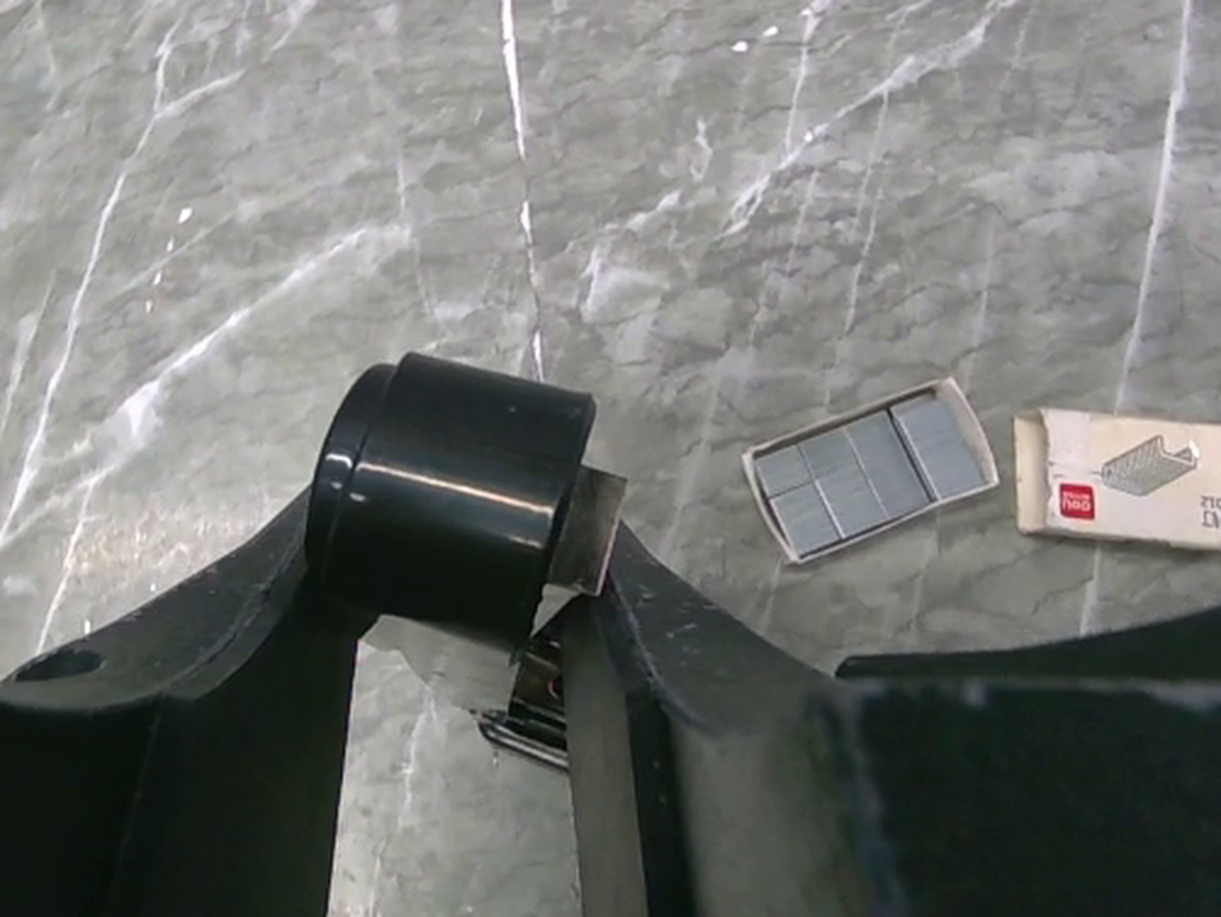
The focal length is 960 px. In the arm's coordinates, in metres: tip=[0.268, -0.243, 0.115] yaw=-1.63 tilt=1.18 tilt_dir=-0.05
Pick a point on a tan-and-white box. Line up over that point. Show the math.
Tan-and-white box: pixel (1127, 477)
Going straight down, the gripper lands at: (467, 498)
Gap right in the image ≈ 0.156 m
Gap up in the image ≈ 0.021 m
Image right, in the arm's axes = (cos(yaw), sin(yaw)) = (cos(-1.63), sin(-1.63)) = (-0.059, -0.998)
Image up, in the arm's axes = (-sin(yaw), cos(yaw)) = (0.998, -0.059)
Move = gap right × image right + gap up × image up = 0.156 × (-0.059, -0.998) + 0.021 × (0.998, -0.059) = (0.012, -0.157) m
Target = tip + move = (0.268, -0.243) + (0.012, -0.157) = (0.280, -0.400) m
Length of the move = √(0.012² + (-0.157)²) = 0.157 m
Lined up to begin with (within 0.02 m)? 0.157 ≥ 0.02, so no
